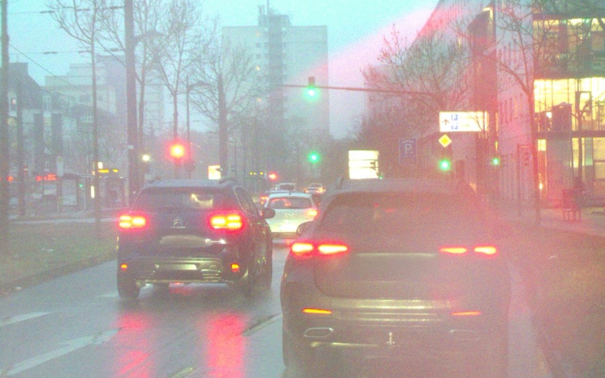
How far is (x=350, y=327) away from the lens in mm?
12267

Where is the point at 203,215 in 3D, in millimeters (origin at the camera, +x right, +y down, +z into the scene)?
(-1293, 338, 21192)

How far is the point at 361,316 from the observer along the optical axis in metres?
12.3

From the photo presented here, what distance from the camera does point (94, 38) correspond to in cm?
4422

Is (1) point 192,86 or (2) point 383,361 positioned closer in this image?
(2) point 383,361

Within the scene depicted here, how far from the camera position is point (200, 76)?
69.8 meters

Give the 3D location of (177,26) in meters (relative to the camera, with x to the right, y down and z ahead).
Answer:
(-4.46, -5.73, 57.79)

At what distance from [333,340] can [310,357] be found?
216 millimetres

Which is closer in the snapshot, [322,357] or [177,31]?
[322,357]

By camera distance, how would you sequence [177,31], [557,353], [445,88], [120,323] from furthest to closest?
[445,88] > [177,31] > [120,323] > [557,353]

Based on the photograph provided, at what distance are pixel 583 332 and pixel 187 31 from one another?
43143 mm

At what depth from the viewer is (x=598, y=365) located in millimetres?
12243

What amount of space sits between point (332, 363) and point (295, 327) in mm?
398

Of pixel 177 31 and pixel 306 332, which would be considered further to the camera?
pixel 177 31

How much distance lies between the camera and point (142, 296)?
21.3 metres

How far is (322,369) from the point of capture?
40.2ft

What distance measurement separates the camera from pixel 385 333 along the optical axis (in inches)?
482

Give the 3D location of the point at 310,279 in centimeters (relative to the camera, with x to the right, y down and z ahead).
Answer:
(6, 68, 1228)

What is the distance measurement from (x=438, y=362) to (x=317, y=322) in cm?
98

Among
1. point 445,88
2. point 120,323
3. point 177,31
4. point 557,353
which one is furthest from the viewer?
point 445,88

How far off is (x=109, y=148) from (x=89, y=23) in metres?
3.51

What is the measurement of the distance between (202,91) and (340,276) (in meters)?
57.9

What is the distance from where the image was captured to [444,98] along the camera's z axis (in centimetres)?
6653
